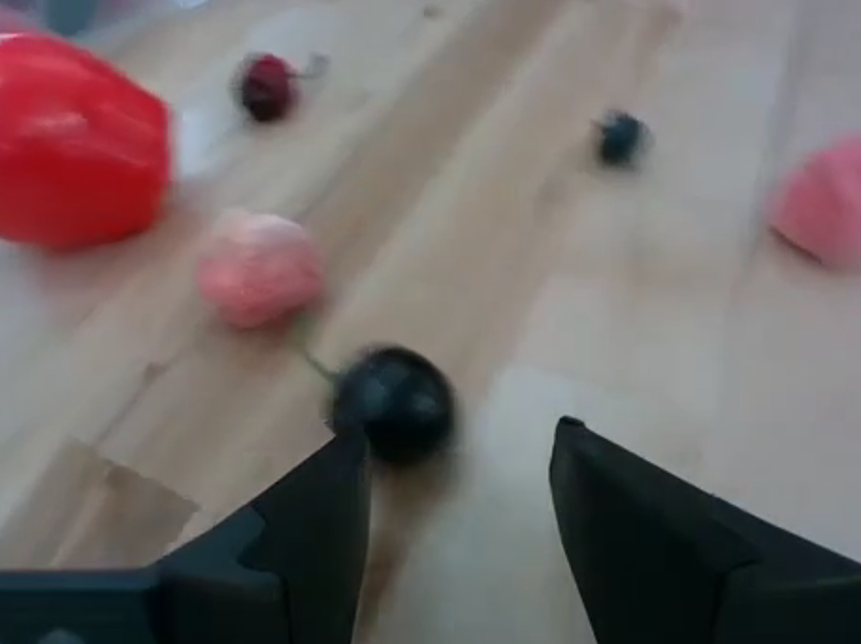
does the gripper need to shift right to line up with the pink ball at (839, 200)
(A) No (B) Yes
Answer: (B)
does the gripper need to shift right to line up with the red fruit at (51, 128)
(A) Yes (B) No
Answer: (B)
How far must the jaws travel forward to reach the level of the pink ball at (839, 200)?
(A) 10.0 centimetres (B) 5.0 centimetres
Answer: (B)
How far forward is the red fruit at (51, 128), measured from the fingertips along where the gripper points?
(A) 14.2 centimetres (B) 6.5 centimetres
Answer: (B)
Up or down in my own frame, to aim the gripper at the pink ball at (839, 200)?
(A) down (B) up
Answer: (B)
